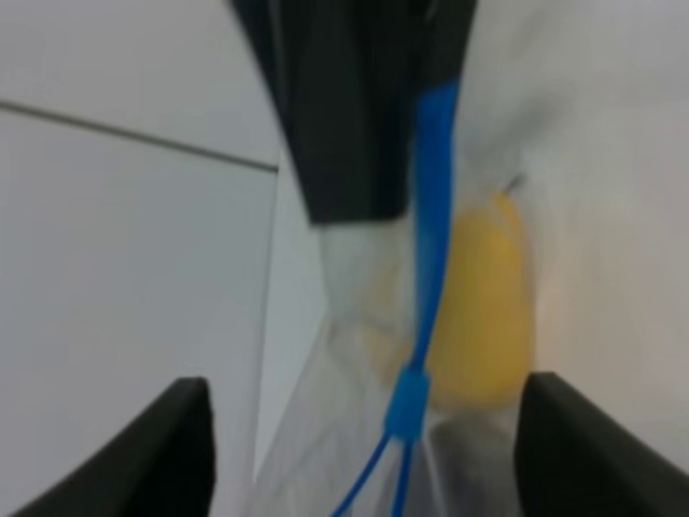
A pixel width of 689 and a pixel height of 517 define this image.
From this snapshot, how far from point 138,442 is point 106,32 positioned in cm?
54.7

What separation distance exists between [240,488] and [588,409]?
462 millimetres

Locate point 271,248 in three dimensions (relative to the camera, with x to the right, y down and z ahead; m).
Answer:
(-0.071, -0.013, 0.590)

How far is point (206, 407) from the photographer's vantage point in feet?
0.376

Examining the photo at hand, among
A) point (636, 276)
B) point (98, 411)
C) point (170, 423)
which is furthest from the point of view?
point (98, 411)

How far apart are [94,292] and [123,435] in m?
0.446

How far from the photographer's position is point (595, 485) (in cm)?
9.0

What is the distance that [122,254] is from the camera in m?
0.532

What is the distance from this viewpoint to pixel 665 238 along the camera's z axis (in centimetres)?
21.6

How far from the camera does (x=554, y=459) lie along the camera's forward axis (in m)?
0.104

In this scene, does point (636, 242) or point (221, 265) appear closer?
point (636, 242)

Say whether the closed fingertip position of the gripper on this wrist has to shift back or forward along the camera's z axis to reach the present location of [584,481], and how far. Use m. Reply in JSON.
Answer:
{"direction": "back", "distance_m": 0.030}

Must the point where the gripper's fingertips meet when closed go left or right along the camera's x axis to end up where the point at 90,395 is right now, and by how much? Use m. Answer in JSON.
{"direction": "left", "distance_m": 0.197}

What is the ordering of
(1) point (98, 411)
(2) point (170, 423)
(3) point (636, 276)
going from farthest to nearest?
(1) point (98, 411)
(3) point (636, 276)
(2) point (170, 423)

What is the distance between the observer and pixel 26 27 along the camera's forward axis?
0.532 metres

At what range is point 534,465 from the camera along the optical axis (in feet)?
0.374

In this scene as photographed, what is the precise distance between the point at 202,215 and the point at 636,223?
0.417m

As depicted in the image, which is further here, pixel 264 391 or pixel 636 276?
pixel 264 391

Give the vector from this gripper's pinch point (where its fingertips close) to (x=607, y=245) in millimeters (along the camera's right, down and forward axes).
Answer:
(88, -36, 111)

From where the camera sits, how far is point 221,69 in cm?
59.9

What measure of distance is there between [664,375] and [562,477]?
0.414 ft

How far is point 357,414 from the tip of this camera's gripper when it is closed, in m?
0.293

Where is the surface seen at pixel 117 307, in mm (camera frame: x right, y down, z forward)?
(-183, 36, 518)

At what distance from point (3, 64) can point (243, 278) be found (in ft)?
0.833

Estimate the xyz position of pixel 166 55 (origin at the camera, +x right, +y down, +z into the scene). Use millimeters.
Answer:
(-162, -182, 580)

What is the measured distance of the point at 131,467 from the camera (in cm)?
8.9

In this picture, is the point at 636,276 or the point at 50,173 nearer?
the point at 636,276
